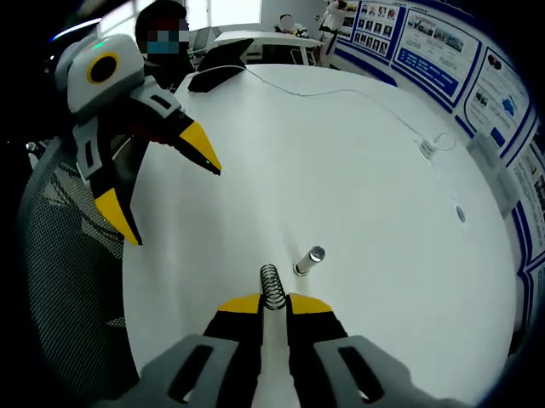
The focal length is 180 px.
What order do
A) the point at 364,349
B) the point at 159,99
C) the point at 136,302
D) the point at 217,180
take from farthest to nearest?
1. the point at 217,180
2. the point at 136,302
3. the point at 159,99
4. the point at 364,349

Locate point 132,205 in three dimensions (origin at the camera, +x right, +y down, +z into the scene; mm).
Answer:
(-201, -6, 194)

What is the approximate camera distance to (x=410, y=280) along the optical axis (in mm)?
170

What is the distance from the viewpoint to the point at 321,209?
211 mm

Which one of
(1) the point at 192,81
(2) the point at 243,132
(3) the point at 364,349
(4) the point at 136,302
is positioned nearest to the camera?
(3) the point at 364,349

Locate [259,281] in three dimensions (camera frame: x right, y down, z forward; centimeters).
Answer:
(-1.6, 7.1, 16.6)

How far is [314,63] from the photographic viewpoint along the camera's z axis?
64.88 inches

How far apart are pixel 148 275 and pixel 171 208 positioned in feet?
0.287

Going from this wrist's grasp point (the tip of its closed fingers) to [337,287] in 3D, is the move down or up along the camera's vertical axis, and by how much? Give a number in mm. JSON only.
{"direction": "down", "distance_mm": 20}

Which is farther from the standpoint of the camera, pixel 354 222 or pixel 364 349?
pixel 354 222

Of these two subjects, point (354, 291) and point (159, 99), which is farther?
point (354, 291)

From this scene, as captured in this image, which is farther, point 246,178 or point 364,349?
point 246,178

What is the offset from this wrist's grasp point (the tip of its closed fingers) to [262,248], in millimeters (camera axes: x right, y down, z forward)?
(-17, -21, 57)

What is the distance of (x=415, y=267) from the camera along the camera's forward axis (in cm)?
17.8

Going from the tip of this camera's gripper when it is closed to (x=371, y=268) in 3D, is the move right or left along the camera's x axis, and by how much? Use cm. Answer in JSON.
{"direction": "right", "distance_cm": 10.7}

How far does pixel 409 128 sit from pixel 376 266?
42.9 centimetres

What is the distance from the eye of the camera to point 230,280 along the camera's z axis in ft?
0.540

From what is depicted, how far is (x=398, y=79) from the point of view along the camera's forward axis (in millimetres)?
1521

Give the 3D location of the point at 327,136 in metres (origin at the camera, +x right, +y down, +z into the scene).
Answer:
(0.090, -0.126, 0.283)

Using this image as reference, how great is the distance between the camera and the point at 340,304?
158 mm

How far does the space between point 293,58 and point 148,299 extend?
7.944 feet

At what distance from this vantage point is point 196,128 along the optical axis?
126mm

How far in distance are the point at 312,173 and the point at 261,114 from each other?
0.165m

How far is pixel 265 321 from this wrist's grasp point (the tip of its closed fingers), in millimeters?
51

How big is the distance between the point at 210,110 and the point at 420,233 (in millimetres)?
434

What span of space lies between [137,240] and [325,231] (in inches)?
7.24

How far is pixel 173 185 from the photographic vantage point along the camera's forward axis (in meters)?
0.214
